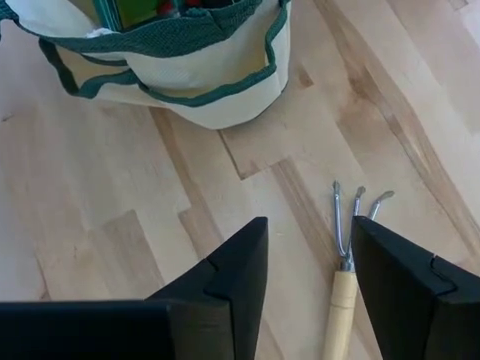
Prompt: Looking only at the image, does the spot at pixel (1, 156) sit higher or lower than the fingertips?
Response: Higher

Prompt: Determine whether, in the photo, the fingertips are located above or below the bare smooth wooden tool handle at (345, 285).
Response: Above

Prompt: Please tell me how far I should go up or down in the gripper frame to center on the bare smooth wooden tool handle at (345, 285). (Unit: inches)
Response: 3.7in down

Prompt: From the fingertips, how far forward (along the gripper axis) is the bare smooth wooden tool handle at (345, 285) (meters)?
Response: Roughly 0.091m

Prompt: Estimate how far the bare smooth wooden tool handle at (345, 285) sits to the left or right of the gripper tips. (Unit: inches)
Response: 1.3in right

